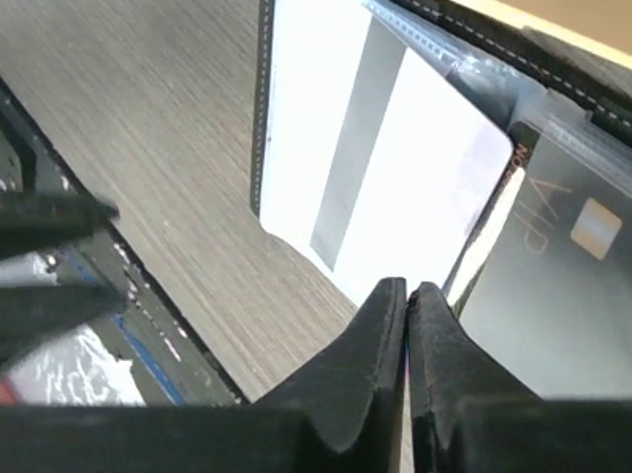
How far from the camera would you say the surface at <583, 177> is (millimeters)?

about 126mm

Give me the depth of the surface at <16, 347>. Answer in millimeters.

about 177mm

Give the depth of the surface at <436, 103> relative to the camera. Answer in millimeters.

about 153mm

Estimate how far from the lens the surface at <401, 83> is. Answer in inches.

about 6.3in

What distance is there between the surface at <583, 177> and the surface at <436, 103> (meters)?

about 0.041m

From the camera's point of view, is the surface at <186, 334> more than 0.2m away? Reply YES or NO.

YES

